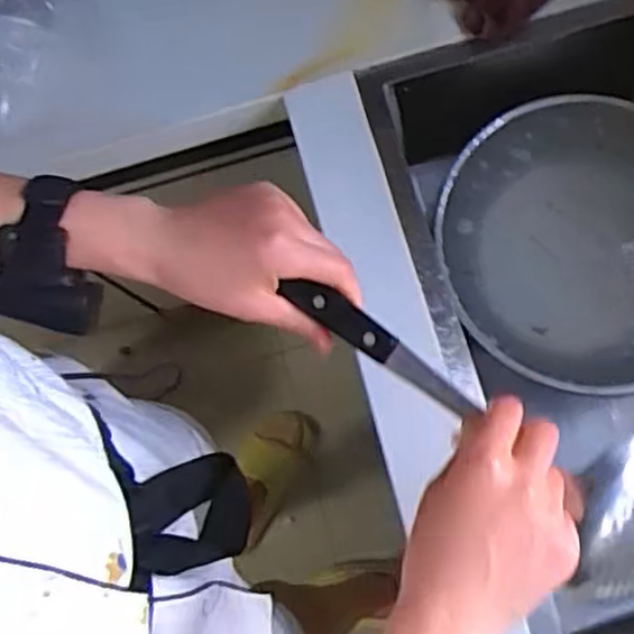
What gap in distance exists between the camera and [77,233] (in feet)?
1.463

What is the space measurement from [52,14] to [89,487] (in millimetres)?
567

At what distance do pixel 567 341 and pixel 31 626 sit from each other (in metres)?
0.544

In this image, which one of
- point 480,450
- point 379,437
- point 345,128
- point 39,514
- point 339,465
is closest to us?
point 39,514

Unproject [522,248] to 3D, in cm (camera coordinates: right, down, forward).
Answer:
(21.1, -7.1, 75.4)

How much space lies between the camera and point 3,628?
326mm

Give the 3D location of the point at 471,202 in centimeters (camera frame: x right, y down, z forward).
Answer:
(15.9, -11.8, 75.5)

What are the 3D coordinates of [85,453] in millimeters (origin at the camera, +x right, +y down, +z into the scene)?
(-109, 63, 392)

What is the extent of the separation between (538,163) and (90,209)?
48.5 centimetres

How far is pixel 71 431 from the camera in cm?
39.2

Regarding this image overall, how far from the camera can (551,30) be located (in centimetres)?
70.5

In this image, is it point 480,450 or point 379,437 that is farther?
point 379,437

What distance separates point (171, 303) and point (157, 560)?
1.043 metres

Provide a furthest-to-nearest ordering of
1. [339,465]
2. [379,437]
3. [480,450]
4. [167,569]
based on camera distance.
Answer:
[339,465], [379,437], [167,569], [480,450]

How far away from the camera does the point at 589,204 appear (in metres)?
0.749

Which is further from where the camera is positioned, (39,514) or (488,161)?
(488,161)

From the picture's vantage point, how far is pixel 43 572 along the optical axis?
1.139 feet

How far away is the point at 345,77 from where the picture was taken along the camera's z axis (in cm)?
70.8

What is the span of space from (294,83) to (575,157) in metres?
0.299

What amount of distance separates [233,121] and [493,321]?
327 millimetres

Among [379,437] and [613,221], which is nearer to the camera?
[379,437]

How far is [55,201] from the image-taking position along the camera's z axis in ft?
1.462

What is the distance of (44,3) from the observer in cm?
75.8
